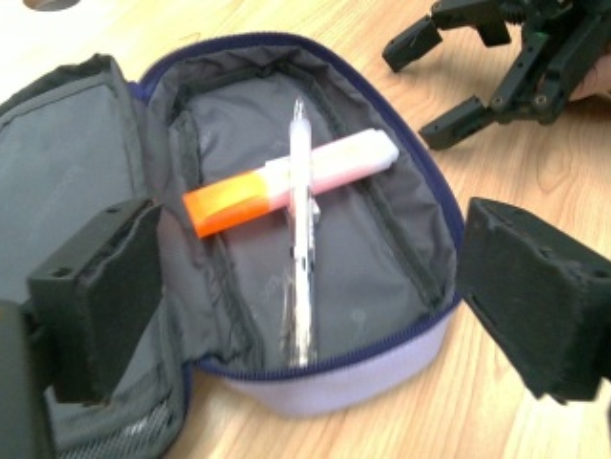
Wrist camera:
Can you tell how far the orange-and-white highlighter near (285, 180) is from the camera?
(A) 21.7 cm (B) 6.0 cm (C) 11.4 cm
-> (A)
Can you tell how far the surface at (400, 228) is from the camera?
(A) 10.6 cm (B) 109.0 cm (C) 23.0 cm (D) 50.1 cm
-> (C)
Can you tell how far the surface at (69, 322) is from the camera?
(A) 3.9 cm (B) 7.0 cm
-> (B)
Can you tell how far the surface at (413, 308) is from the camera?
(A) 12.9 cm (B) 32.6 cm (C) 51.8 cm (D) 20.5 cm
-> (D)
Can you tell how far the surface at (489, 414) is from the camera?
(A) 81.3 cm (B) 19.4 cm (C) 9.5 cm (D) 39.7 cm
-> (B)
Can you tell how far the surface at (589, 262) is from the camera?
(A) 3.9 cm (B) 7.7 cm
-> (B)
